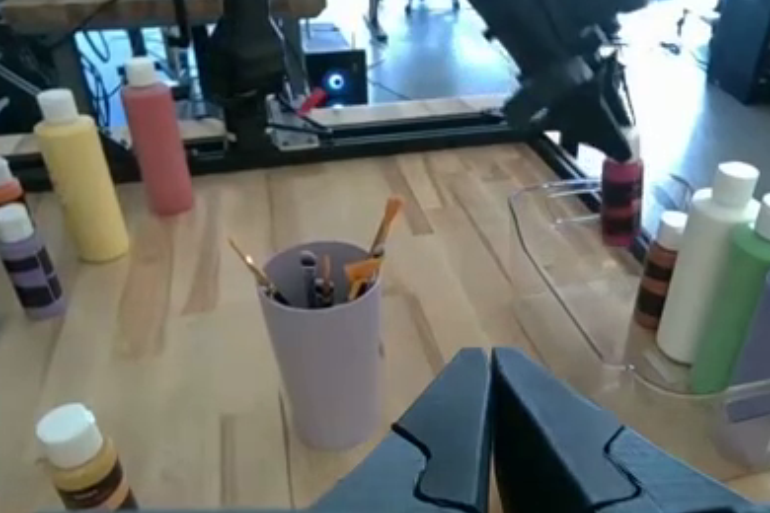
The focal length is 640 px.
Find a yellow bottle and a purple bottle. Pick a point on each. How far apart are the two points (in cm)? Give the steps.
Yellow bottle: pixel (64, 131), depth: about 55.4 cm
Purple bottle: pixel (20, 247), depth: about 51.1 cm
Difference in the image plane: about 10.4 cm
Depth difference = 55.4 - 51.1 = 4.3 cm
Straight-line distance = sqrt(difference in the image plane^2 + depth difference^2) = sqrt(10.4^2 + 4.3^2) = 11.3 cm
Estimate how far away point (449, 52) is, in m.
3.763
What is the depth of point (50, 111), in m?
0.552
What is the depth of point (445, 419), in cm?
7.7
